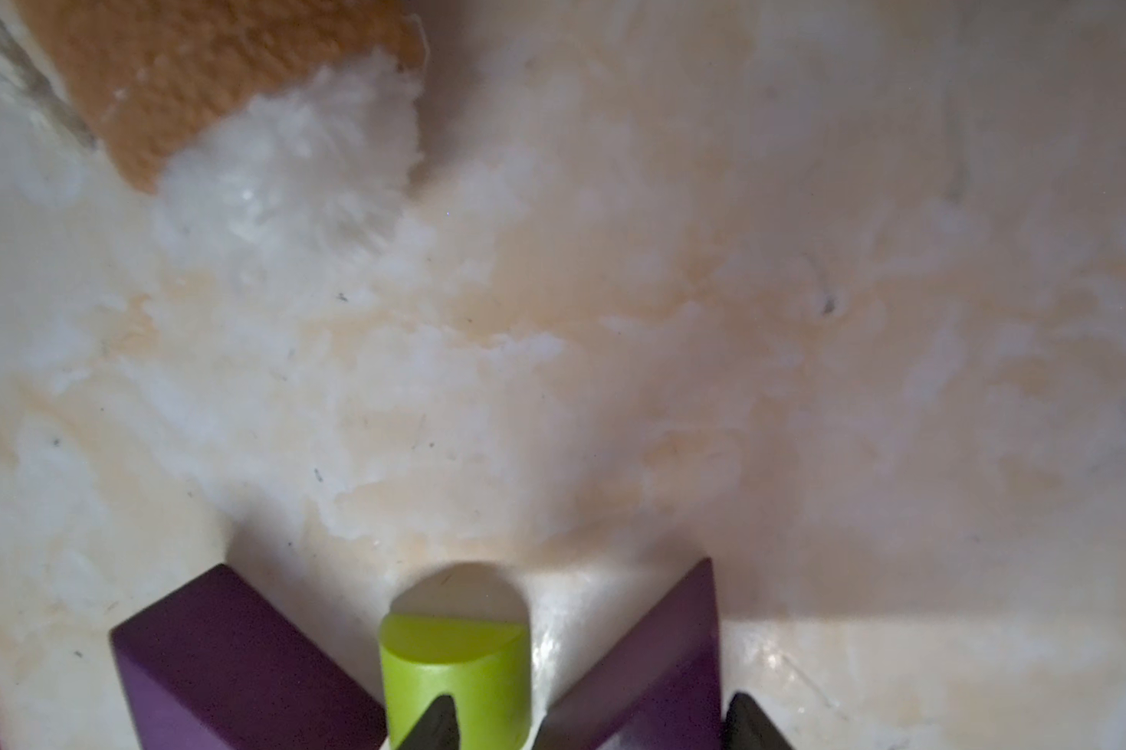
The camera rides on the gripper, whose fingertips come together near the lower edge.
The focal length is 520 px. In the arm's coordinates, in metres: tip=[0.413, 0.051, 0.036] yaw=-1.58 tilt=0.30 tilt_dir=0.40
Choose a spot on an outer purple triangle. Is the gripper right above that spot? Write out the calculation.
Outer purple triangle: pixel (258, 725)
Where the gripper would land: (583, 726)
Error right in the image ≈ -0.071 m
Error up in the image ≈ -0.011 m
Image right, in the arm's axes = (cos(yaw), sin(yaw)) = (cos(-1.58), sin(-1.58)) = (-0.009, -1.000)
Image up, in the arm's axes = (-sin(yaw), cos(yaw)) = (1.000, -0.009)
Move = error right × image right + error up × image up = -0.071 × (-0.009, -1.000) + (-0.011) × (1.000, -0.009) = (-0.010, 0.071) m
Target = tip + move = (0.413, 0.051) + (-0.010, 0.071) = (0.403, 0.122) m
Distance to move = √((-0.010)² + 0.071²) = 0.072 m
Lined up (within 0.02 m)? 0.072 ≥ 0.02, so no
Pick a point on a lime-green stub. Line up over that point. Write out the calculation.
Lime-green stub: pixel (467, 659)
Where the gripper would land: (583, 726)
Error right in the image ≈ -0.026 m
Error up in the image ≈ 0.005 m
Image right, in the arm's axes = (cos(yaw), sin(yaw)) = (cos(-1.58), sin(-1.58)) = (-0.009, -1.000)
Image up, in the arm's axes = (-sin(yaw), cos(yaw)) = (1.000, -0.009)
Move = error right × image right + error up × image up = -0.026 × (-0.009, -1.000) + 0.005 × (1.000, -0.009) = (0.005, 0.026) m
Target = tip + move = (0.413, 0.051) + (0.005, 0.026) = (0.418, 0.077) m
Distance to move = √(0.005² + 0.026²) = 0.026 m
Lined up before moving (within 0.02 m)? 0.026 ≥ 0.02, so no
